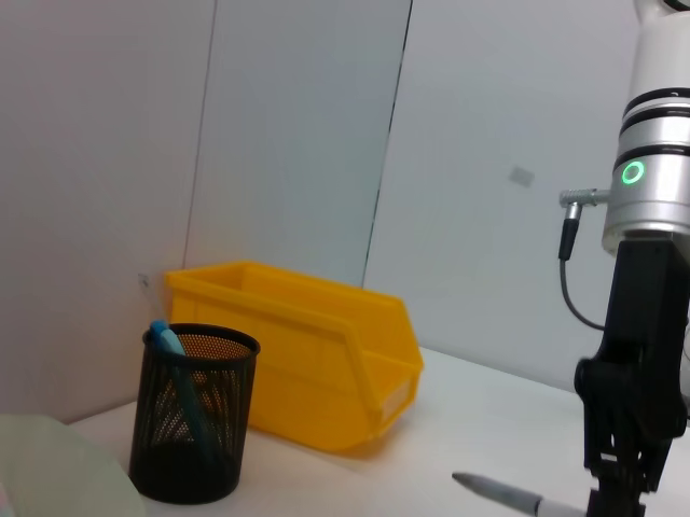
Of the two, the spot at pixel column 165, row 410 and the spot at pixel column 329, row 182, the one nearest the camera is the spot at pixel column 165, row 410.
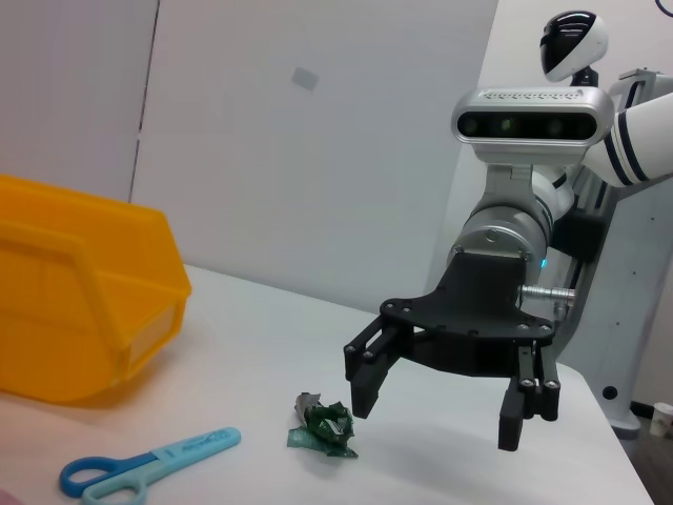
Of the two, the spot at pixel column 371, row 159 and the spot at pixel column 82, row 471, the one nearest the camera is the spot at pixel column 82, row 471.
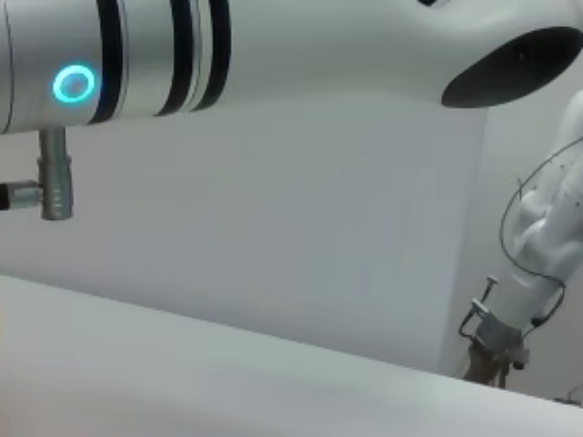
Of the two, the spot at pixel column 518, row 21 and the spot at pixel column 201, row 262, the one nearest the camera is the spot at pixel column 518, row 21.
